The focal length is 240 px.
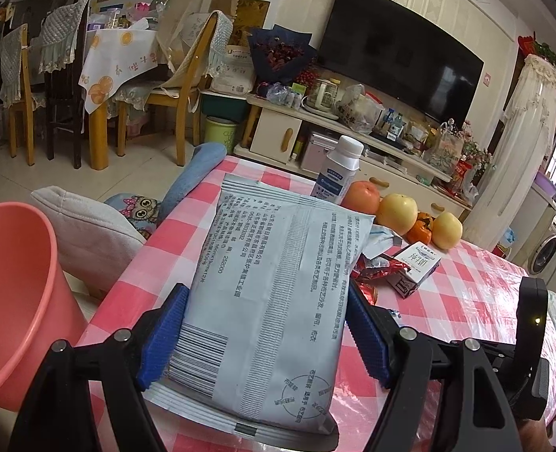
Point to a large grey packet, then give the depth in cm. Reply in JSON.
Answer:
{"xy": [269, 280], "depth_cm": 10.5}

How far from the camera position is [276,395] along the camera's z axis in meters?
0.078

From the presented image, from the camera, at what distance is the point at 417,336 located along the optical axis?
65 millimetres

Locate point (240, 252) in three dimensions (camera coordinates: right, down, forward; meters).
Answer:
(-0.018, 0.012, 0.113)

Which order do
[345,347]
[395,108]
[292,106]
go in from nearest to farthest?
[345,347] → [292,106] → [395,108]

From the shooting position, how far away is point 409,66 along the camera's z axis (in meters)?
1.204

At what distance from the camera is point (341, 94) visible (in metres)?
1.394

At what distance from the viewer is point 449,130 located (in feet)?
4.190

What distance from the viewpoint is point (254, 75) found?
129.5 cm

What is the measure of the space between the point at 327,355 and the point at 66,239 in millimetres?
334

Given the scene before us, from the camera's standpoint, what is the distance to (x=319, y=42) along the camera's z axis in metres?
1.249

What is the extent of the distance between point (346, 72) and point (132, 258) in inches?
63.63

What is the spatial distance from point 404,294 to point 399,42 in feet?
5.487

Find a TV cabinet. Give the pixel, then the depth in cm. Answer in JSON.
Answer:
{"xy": [289, 133], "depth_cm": 134.3}

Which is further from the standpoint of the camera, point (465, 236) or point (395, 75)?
point (465, 236)

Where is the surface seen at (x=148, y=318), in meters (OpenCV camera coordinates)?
(-0.047, 0.035, 0.076)

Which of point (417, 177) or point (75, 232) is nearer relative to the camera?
point (75, 232)

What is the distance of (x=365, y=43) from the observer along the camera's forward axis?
1.169m

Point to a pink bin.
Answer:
[3,300]

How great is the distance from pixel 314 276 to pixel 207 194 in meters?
0.289
